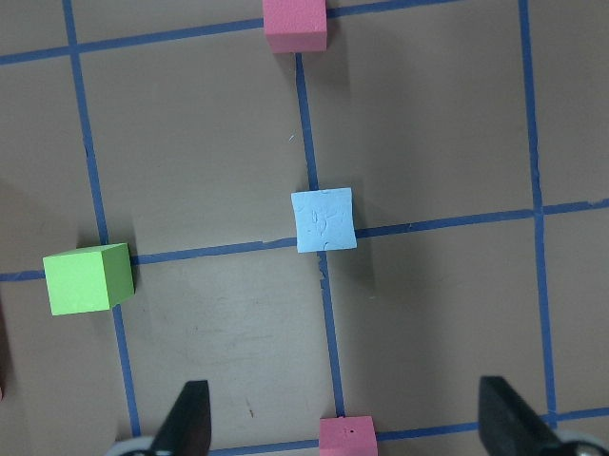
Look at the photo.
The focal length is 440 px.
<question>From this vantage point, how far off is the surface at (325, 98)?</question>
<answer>About 48 cm.</answer>
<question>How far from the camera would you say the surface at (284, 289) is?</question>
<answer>About 50 cm.</answer>
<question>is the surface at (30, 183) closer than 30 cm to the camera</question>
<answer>No.</answer>
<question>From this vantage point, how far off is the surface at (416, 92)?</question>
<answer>About 47 cm.</answer>
